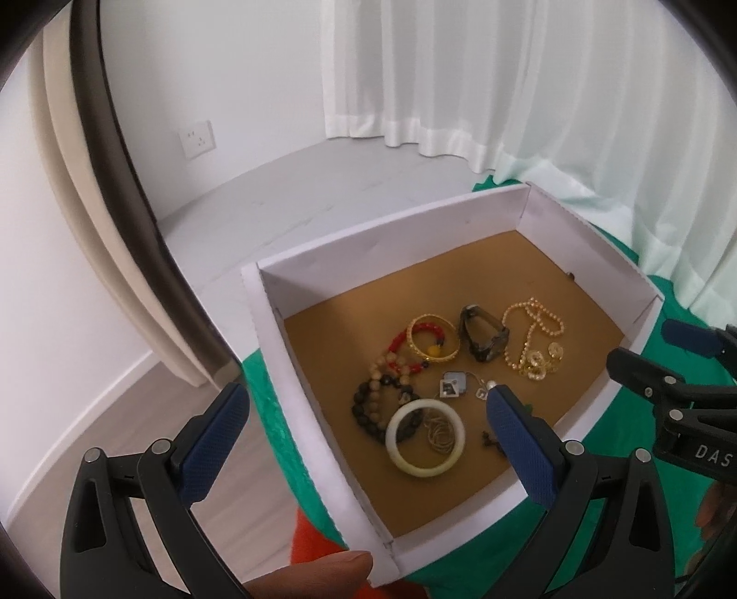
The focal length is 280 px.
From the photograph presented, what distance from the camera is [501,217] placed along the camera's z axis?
420 mm

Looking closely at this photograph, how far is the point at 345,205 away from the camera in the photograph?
0.564 meters

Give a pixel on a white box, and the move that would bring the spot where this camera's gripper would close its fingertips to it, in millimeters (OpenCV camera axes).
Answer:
(369, 258), offset (6, -94, 229)

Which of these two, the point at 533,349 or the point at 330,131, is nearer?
the point at 533,349

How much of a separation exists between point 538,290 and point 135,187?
84.9 cm

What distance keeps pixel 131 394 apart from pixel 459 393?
4.422ft

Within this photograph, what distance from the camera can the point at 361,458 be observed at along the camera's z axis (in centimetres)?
25.1

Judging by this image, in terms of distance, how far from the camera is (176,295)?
1.994ft

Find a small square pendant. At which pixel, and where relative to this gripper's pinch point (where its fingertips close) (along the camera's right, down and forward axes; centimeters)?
[452, 386], offset (9.2, 5.1, 15.1)

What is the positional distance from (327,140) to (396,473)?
0.963 meters

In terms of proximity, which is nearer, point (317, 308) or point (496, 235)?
point (317, 308)

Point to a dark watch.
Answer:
(484, 334)

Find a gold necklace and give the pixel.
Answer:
(530, 336)

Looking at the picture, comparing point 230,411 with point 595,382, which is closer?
point 230,411

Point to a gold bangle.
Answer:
(435, 342)

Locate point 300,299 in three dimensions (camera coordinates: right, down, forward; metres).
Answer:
(-0.081, -0.007, 0.351)

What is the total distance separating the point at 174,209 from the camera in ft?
2.074

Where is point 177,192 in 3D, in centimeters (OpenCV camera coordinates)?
(-51.2, -30.9, 60.9)

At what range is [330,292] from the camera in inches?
14.47

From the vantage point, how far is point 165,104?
1.402 feet

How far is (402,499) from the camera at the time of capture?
0.219m

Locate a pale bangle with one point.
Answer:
[425,443]

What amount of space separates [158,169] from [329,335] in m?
0.652
